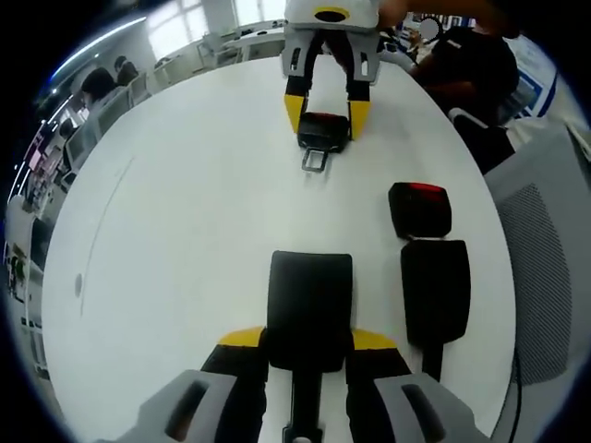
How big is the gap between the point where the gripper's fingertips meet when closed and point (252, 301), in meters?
0.046

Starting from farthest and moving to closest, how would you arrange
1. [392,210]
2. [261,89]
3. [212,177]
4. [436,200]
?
[261,89] → [212,177] → [392,210] → [436,200]

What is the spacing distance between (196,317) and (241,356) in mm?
84

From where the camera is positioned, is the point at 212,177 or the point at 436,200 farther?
the point at 212,177

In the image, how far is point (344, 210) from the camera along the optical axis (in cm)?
16.1

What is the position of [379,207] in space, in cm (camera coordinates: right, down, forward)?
(6.8, -2.5, 16.2)

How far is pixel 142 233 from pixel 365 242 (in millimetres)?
231

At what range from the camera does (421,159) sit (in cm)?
18.6

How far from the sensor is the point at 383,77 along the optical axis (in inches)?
11.68

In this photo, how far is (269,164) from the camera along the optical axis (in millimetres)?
188

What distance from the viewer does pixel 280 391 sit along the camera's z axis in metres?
0.106

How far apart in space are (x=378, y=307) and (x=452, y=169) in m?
0.196

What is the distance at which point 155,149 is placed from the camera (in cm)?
23.3

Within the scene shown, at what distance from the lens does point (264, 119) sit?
225 millimetres

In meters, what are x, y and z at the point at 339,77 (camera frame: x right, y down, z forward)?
(0.072, -0.315, 0.289)

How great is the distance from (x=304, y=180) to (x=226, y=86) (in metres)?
0.342

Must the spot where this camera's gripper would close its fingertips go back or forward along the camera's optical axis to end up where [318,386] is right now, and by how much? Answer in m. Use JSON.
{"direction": "back", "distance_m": 0.028}

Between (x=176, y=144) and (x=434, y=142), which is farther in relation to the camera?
(x=176, y=144)

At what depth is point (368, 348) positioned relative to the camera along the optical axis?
7.7 centimetres

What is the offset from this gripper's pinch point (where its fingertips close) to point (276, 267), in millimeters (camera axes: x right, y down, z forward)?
(-18, -41, -7)

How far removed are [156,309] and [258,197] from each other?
0.145 m

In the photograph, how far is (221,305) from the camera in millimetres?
134

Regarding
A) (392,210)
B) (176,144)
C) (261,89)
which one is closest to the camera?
(392,210)

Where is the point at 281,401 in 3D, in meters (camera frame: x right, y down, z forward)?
(-0.016, 0.120, 0.103)

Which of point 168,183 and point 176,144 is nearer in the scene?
point 168,183

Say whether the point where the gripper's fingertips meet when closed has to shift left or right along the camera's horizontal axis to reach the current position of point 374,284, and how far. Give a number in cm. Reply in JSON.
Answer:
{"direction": "right", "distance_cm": 4.9}

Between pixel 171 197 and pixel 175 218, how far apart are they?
3.3 cm
